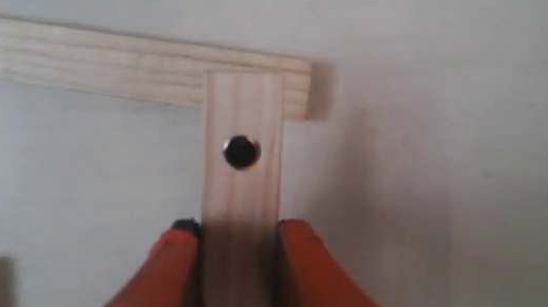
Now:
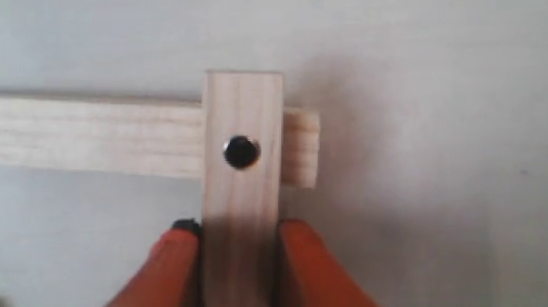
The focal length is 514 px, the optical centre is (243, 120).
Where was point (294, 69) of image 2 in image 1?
[294, 67]
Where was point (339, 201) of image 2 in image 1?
[326, 189]
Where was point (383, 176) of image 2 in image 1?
[367, 170]
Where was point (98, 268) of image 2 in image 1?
[102, 236]
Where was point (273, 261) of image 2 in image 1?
on the gripper
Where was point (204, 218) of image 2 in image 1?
moved
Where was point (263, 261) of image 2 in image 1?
on the gripper
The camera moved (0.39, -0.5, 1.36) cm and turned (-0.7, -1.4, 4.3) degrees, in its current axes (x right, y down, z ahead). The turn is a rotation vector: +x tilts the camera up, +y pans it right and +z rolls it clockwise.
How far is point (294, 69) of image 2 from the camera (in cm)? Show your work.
Same point in image 1: (294, 67)
Lens distortion: small
Without the rotation = (294, 67) rotated by (0.7, 1.4, -4.3) degrees = (302, 56)
Parallax in y = 56 - 69 = -13 px
Pixels from centre = 56 - 120 = -64 px
Depth = (focal length * move down - pixels from centre * move ahead) / parallax = (514 * (-0.5) - (-64) * 1.36) / (-13) = (-257 - (-87.04)) / (-13) = -169.96 / (-13) = 13.1 cm
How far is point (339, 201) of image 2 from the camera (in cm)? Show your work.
Same point in image 1: (326, 189)
Lens distortion: small
Without the rotation = (326, 189) rotated by (0.7, 1.4, -4.3) degrees = (344, 176)
Parallax in y = 176 - 201 = -25 px
Pixels from centre = 176 - 120 = 56 px
Depth = (focal length * move down - pixels from centre * move ahead) / parallax = (514 * (-0.5) - 56 * 1.36) / (-25) = (-257 - 76.16) / (-25) = -333.16 / (-25) = 13.3 cm
